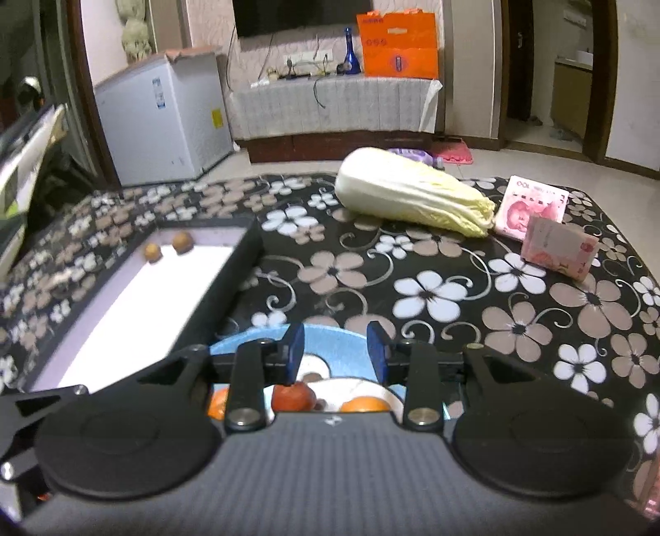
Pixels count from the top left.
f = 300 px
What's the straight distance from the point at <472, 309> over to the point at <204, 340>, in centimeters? 24.8 cm.
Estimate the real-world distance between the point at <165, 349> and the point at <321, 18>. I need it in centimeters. 207.9 cm.
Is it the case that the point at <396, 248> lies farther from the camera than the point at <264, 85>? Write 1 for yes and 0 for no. 0
